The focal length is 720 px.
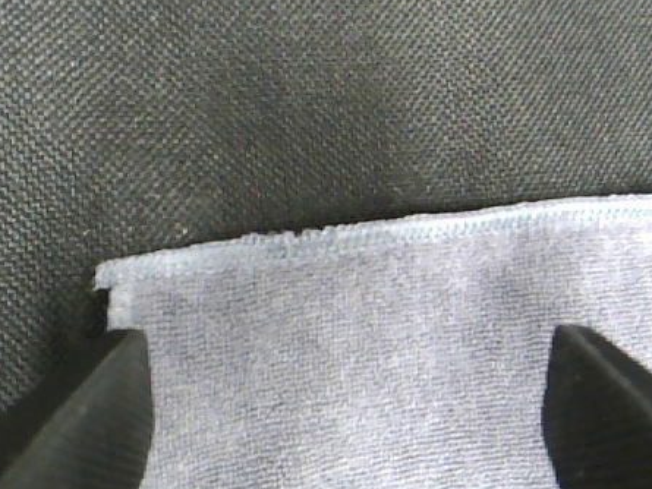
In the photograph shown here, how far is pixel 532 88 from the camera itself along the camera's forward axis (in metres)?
0.184

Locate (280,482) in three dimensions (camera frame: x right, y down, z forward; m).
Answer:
(-0.010, 0.054, 0.170)

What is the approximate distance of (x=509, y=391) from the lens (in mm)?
180

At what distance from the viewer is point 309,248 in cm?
17.0

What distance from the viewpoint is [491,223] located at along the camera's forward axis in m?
0.179

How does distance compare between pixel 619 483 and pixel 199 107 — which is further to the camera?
pixel 199 107

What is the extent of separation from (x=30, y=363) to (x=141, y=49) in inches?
2.90

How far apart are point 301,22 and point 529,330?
0.095 meters

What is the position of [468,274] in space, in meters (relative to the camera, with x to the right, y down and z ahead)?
(0.035, 0.007, 0.179)

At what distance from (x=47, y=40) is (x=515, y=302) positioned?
4.99 inches

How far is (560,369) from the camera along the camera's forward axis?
0.376 ft

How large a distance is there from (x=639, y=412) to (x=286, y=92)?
11.1cm

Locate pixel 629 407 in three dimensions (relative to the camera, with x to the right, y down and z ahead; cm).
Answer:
(3.8, 2.0, 9.2)

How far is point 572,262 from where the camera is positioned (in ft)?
0.603

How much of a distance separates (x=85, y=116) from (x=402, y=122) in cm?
7.5

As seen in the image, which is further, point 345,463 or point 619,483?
point 345,463

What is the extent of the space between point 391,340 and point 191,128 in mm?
69

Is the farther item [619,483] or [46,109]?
[46,109]

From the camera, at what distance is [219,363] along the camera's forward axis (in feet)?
0.548

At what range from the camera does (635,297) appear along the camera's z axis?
0.187 m

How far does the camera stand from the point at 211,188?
0.554ft
